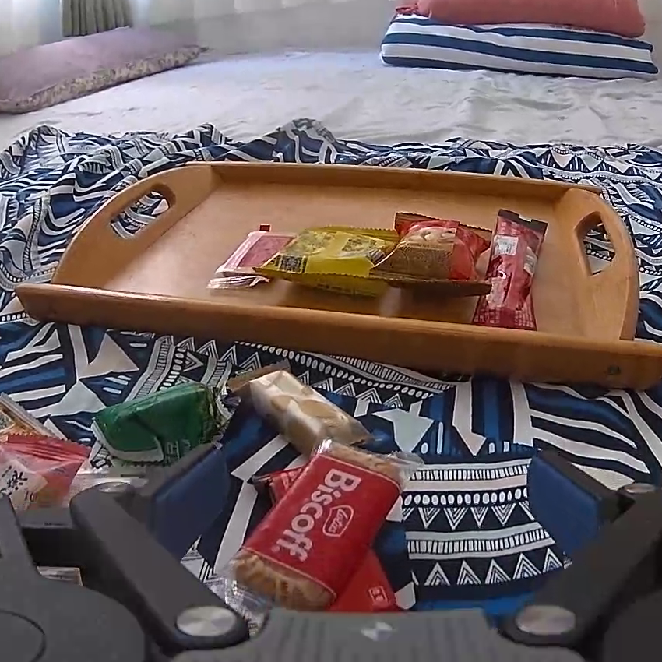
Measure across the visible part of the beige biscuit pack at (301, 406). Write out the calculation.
Physical size ≈ 2.5 cm
Edge pixels: (281, 435), (314, 389)
Size in pixels = √((314 - 281)² + (435 - 389)²) = 57 px
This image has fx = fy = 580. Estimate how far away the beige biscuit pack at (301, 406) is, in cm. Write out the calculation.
Depth = focal length · physical size / size in pixels = 580 · 2.5 / 57 = 25.4 cm
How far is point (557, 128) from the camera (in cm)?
74.4
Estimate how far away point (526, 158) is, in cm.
58.3
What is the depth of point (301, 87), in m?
1.047
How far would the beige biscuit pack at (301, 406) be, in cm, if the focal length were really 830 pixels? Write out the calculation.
Depth = focal length · physical size / size in pixels = 830 · 2.5 / 57 = 36.4 cm
